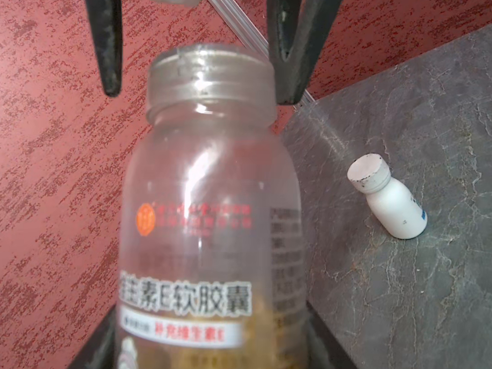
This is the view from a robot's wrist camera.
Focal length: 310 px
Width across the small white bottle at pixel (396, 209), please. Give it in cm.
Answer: 3.4
